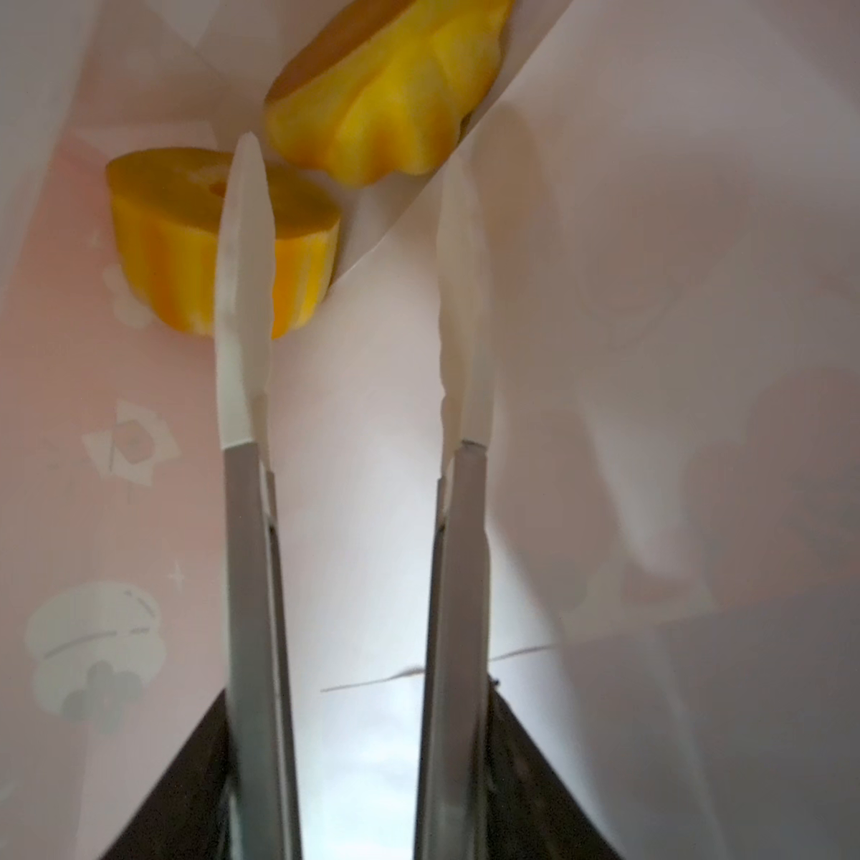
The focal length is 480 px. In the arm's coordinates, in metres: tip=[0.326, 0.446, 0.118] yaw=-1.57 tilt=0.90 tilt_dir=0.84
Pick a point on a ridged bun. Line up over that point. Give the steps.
Ridged bun: at (388, 89)
Spot straight below the gripper: (356, 709)
Error right in the picture ≈ -0.024 m (measured in the arm's xy plane; from this camera angle, the point appears right of the landing spot)
Error up in the picture ≈ 0.159 m
Picture right, in the arm's axes = (cos(yaw), sin(yaw)) = (cos(-1.57), sin(-1.57)) = (0.001, -1.000)
Picture up, in the arm's axes = (-sin(yaw), cos(yaw)) = (1.000, 0.001)
Move = error right × picture right + error up × picture up = -0.024 × (0.001, -1.000) + 0.159 × (1.000, 0.001) = (0.159, 0.024) m
Goal = tip + move = (0.326, 0.446) + (0.159, 0.024) = (0.485, 0.470) m
Distance to move = √(0.159² + 0.024²) = 0.161 m
Lined up already (within 0.02 m)? 0.161 ≥ 0.02, so no
